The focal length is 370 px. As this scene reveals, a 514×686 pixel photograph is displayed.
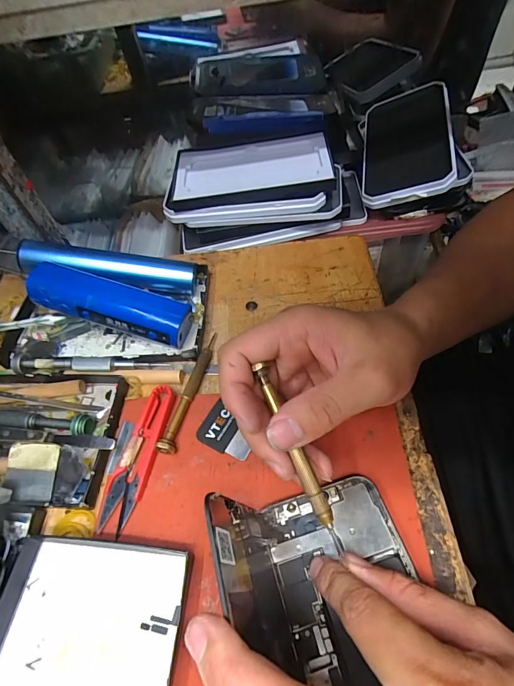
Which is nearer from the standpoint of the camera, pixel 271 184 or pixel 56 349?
pixel 56 349

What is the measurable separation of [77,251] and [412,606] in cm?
34.5

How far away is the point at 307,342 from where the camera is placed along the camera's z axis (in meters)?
0.207

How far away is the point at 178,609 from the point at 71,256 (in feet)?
0.923

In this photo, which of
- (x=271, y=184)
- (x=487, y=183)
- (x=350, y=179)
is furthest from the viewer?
(x=487, y=183)

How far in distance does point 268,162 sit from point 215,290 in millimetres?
166

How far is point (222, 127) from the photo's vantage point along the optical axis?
421 millimetres

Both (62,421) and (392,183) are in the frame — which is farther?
(392,183)

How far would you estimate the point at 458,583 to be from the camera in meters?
0.205

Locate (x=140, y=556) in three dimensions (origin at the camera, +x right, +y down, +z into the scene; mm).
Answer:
(-70, 129, 223)

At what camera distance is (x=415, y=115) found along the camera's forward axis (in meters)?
0.431

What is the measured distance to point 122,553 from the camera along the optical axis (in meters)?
0.225

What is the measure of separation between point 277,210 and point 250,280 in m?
0.086

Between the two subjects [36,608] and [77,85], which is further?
[77,85]

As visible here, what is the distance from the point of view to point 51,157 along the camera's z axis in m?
0.706

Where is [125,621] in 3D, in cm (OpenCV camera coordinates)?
(-7.3, 15.6, 20.7)

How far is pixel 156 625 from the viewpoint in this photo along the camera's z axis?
0.671ft

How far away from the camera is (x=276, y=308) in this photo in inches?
13.32

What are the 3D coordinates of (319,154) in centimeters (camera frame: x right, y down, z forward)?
(6.7, -20.1, 39.5)

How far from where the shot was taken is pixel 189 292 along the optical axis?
34.6 centimetres

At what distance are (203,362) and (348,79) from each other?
0.474 metres

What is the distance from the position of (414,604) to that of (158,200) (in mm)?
586

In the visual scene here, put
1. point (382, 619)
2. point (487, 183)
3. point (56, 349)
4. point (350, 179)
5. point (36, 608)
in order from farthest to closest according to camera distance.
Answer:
point (487, 183) > point (350, 179) > point (56, 349) > point (36, 608) > point (382, 619)
